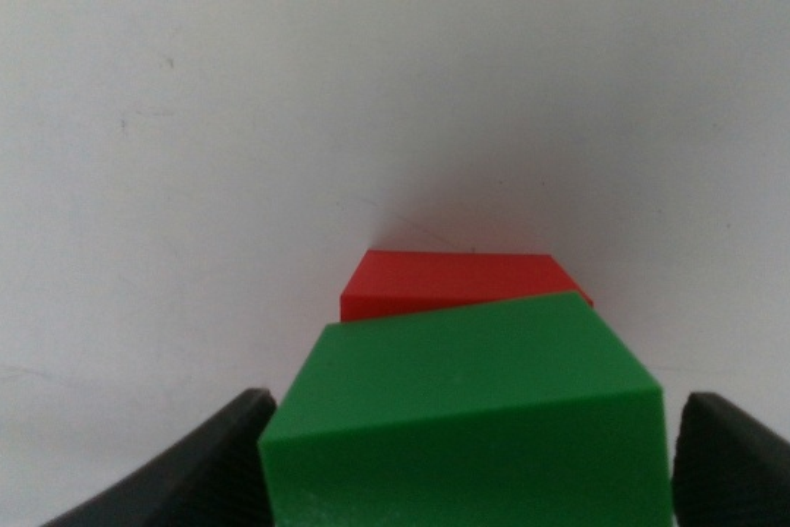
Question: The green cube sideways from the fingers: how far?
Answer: 2 mm to the left

